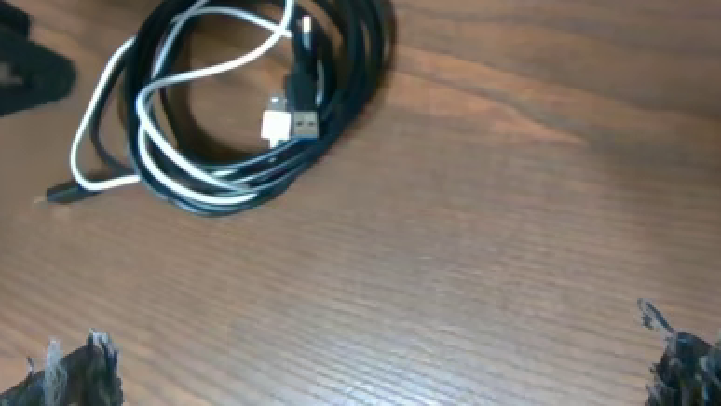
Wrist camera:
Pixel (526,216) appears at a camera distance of 26 centimetres.
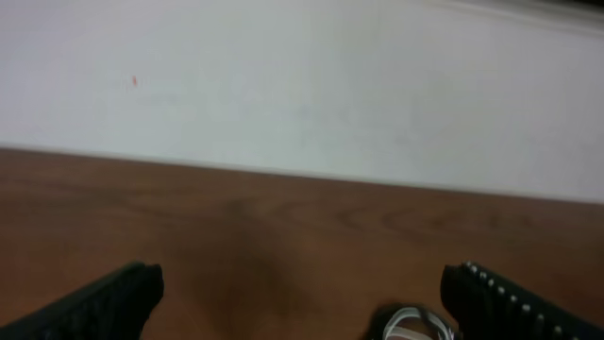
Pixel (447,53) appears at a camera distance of 49 centimetres.
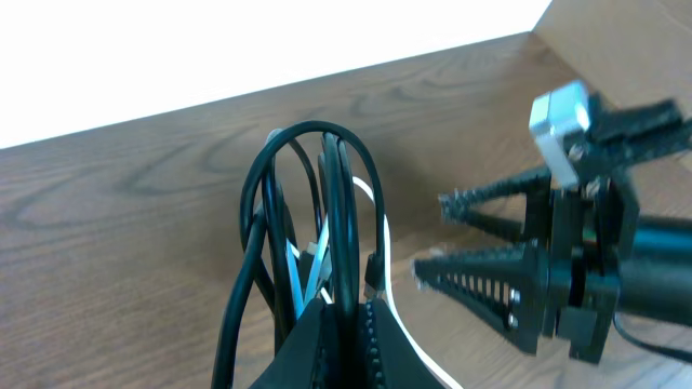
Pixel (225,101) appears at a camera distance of 52 centimetres.
